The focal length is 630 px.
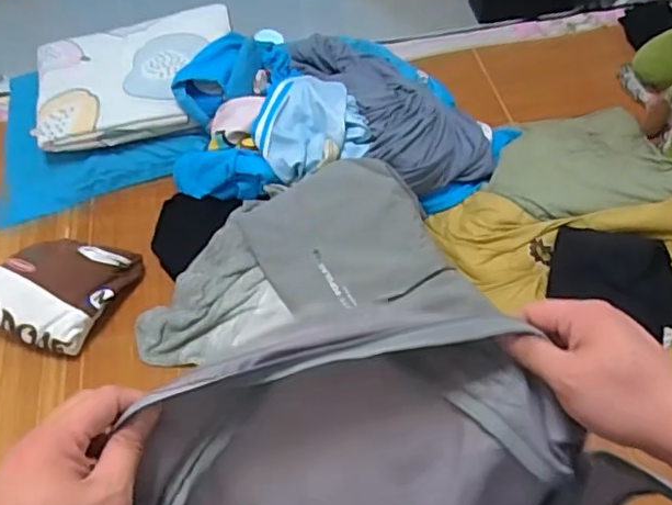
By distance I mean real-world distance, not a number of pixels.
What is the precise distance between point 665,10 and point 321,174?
1.224m

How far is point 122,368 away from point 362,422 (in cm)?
88.6

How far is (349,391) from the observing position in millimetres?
438

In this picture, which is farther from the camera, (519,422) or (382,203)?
(382,203)

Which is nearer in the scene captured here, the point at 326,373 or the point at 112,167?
the point at 326,373

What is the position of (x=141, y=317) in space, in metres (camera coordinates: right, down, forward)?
(-0.376, 0.127, 1.241)

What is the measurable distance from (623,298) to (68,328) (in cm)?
104.4

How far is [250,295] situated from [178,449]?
2.699ft

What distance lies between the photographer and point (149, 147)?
150.7 cm

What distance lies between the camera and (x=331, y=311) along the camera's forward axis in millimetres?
1174

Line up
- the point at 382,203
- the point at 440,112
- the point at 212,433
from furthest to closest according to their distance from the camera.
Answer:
1. the point at 440,112
2. the point at 382,203
3. the point at 212,433

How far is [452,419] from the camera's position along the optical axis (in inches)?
17.42

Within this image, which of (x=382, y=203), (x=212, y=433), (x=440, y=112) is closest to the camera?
(x=212, y=433)

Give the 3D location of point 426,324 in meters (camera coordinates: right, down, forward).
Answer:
(0.064, 0.051, 0.439)

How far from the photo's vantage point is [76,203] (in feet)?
4.802

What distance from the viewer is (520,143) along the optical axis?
1.329 m

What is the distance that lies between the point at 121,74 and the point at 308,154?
0.518 m

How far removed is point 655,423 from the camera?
1.184ft

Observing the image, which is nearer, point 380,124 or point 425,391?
point 425,391

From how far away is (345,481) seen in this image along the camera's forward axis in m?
0.443

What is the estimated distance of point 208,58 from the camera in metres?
1.454

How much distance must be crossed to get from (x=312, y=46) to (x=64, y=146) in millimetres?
634

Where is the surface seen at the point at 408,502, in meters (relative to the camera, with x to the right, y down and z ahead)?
(0.052, 0.178, 0.446)
